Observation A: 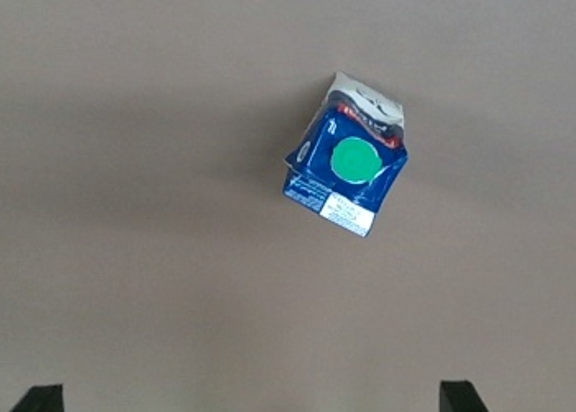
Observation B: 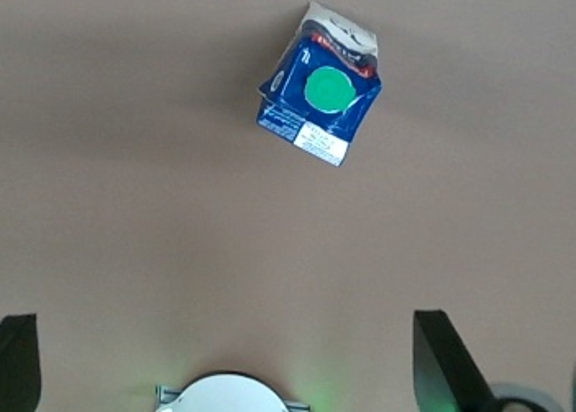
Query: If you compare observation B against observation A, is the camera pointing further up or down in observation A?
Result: Up
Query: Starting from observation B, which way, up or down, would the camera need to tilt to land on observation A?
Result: Up
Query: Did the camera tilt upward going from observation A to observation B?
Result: No
